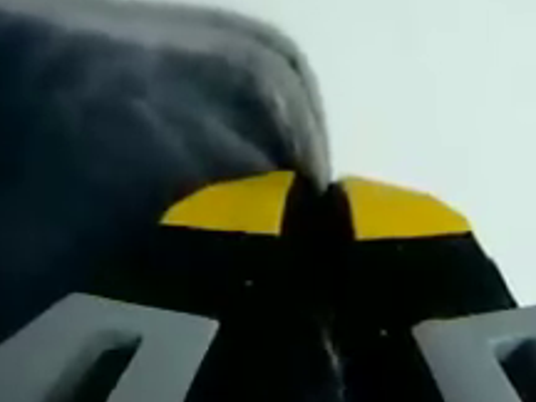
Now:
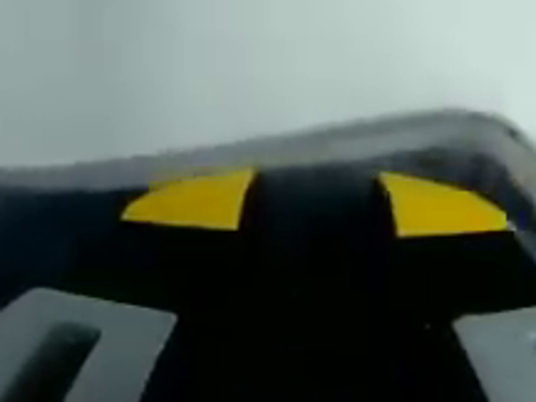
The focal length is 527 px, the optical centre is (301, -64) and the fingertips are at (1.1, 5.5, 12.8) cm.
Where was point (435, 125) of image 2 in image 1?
[221, 28]
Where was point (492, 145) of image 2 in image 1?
[274, 77]
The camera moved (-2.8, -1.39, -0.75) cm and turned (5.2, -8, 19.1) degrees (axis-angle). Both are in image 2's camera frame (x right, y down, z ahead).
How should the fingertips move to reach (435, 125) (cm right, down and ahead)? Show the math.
In image 1: (221, 28)
Lens distortion: too large to triangulate
Estimated depth ≈ 15.0 cm
Right of the camera ≈ 4.1 cm
Down from the camera ≈ 5.8 cm
From the fingertips = (right, down, depth) - fingertips = (4.1, 5.8, 15.0) - (1.1, 5.5, 12.8) = (3.0, 0.3, 2.2) cm
Between the fingers? no
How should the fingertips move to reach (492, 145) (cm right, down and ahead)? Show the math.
In image 1: (274, 77)
Lens distortion: too large to triangulate
Estimated depth ≈ 14.3 cm
Right of the camera ≈ 5.8 cm
Down from the camera ≈ 6.3 cm
From the fingertips = (right, down, depth) - fingertips = (5.8, 6.3, 14.3) - (1.1, 5.5, 12.8) = (4.7, 0.8, 1.5) cm
Between the fingers? no
